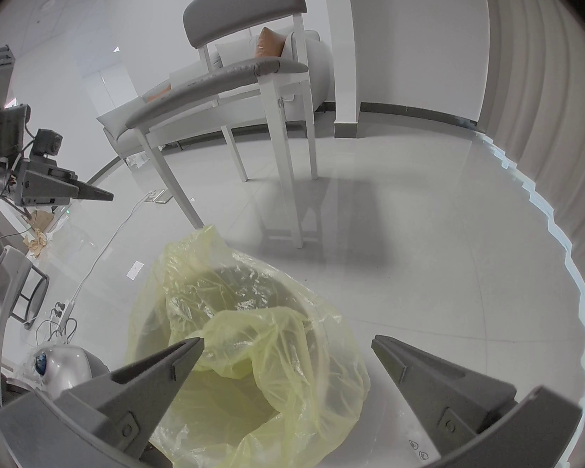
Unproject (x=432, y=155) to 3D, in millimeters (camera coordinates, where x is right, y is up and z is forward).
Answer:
(759, 439, 825)

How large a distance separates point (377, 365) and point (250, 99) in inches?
21.37

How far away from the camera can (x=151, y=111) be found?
26.8 cm

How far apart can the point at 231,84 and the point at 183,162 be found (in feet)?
4.319

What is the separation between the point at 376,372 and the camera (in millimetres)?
287

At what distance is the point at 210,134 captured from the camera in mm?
1642

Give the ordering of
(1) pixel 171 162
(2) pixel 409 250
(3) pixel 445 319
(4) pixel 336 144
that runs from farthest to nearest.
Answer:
(1) pixel 171 162 → (4) pixel 336 144 → (2) pixel 409 250 → (3) pixel 445 319

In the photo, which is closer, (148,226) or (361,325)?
(361,325)

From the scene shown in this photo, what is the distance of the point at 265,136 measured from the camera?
50.53 inches

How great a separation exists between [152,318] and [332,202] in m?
0.603

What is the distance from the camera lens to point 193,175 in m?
1.044

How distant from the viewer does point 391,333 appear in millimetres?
334

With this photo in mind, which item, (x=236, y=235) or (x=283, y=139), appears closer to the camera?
(x=283, y=139)

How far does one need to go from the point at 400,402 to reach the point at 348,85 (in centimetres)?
127.3

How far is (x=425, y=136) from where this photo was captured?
101.2 cm

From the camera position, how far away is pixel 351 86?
0.825 metres

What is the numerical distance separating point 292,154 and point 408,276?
0.832 metres

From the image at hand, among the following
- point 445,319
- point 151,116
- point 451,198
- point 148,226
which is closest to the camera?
point 151,116

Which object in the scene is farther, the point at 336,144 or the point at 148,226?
the point at 336,144

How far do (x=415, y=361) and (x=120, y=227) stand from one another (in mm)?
1301

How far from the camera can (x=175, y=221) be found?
735 millimetres

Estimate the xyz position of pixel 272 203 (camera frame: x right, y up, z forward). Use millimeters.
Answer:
(-74, 118, 697)

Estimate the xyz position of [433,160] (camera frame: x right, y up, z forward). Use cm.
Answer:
(73.4, 39.6, 79.2)
